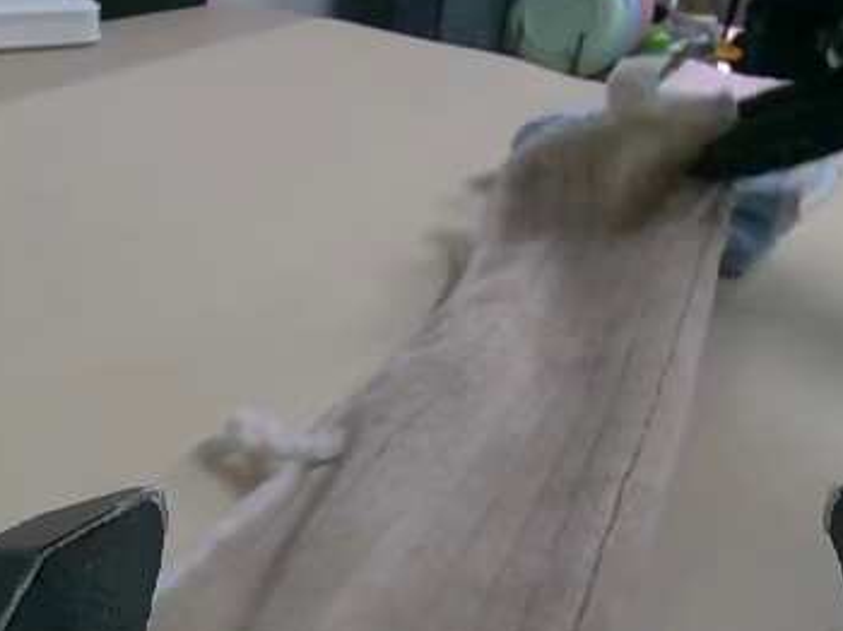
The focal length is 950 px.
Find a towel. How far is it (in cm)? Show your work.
Location: (482, 581)
Edges: (239, 503), (593, 620)
Apparent span = √((593 - 239)² + (620 - 503)²) = 373 px
True span ≈ 9.2 cm
Depth = focal length × true span / apparent span = 950 × 9.2 / 373 = 23.4 cm
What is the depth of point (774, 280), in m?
0.445
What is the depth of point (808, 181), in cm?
44.8
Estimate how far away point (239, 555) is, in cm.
22.6
